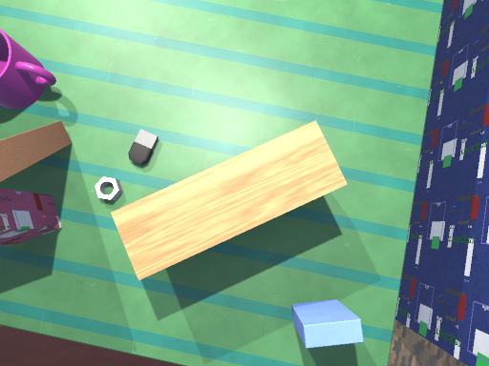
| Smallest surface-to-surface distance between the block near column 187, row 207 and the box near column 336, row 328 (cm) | 10 |
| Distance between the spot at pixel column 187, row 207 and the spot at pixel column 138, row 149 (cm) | 14 |
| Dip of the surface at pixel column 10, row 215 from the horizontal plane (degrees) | 90 |
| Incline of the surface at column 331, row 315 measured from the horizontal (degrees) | 90 |
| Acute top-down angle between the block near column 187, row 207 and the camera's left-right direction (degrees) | 25 |
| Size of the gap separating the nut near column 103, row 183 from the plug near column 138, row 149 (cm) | 3 |
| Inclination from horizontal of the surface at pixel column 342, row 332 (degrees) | 0 |
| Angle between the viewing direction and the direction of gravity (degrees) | 7 |
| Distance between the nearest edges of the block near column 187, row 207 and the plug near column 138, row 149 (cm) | 6 |
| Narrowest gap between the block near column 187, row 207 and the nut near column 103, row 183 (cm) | 4 |
